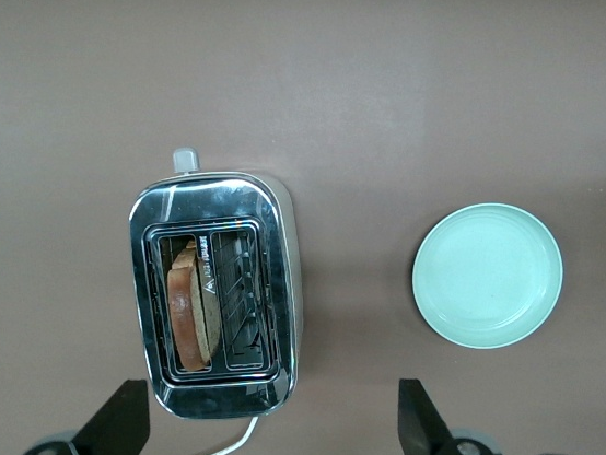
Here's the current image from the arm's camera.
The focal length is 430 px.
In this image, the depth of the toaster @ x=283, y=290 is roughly 41.3 centimetres.
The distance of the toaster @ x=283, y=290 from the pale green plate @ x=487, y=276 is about 31.7 centimetres.
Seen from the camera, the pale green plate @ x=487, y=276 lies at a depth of 57.9 centimetres.
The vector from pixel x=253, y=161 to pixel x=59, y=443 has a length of 49.3 centimetres.
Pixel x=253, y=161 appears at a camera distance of 57.8 centimetres.
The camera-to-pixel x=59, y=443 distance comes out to 10.8 centimetres.
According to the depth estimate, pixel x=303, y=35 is 55.5 centimetres from the camera.
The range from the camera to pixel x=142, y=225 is 40.7 centimetres.
